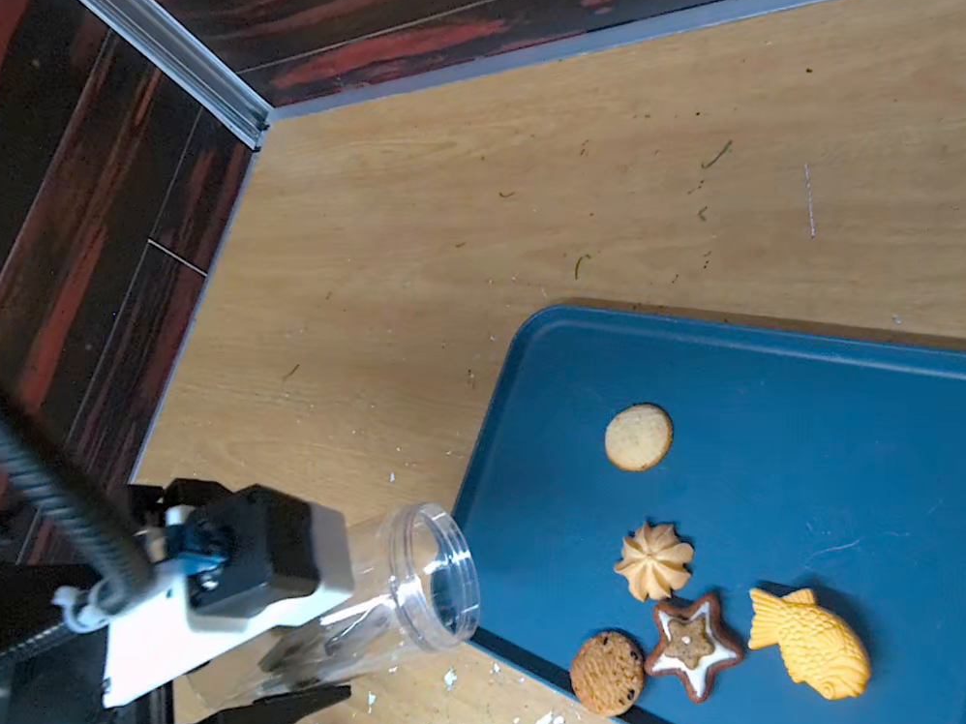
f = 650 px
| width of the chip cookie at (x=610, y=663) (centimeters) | 4.2 |
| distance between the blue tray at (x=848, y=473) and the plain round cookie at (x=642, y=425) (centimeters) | 11.5 |
